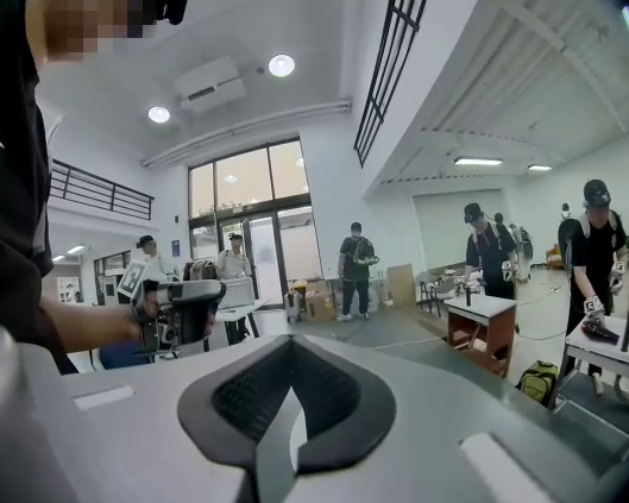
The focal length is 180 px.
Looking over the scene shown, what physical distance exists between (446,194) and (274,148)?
15.463 feet

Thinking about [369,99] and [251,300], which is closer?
[251,300]

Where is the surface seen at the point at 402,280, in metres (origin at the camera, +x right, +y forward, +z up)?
(1.976, 3.869, -0.645)

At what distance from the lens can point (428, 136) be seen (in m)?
2.032

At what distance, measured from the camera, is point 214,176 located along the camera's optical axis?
4347 millimetres

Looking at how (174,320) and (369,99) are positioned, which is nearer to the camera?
(174,320)

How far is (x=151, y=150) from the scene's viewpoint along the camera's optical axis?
3.671 m

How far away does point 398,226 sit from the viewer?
3955 millimetres

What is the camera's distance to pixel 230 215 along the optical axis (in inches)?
167.09

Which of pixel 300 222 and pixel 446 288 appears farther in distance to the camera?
pixel 300 222

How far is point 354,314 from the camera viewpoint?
3.285m

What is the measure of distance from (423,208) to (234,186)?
4872 mm

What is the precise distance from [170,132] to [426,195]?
7258mm

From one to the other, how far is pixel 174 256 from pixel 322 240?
3.942 metres

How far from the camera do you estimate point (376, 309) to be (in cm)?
338.2

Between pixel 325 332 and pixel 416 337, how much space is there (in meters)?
1.295

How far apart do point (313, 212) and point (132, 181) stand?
16.730 feet

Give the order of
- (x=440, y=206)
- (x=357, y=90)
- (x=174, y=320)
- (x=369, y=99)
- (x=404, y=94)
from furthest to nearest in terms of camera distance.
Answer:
(x=440, y=206), (x=357, y=90), (x=369, y=99), (x=404, y=94), (x=174, y=320)

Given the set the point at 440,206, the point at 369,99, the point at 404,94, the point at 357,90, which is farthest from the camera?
the point at 440,206

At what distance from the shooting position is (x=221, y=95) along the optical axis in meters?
2.922

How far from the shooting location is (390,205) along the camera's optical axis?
3.977m

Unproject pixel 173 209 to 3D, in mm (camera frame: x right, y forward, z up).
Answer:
(-3942, 4028, 1151)

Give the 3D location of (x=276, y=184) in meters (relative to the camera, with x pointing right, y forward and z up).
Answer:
(-0.953, 4.317, 1.707)
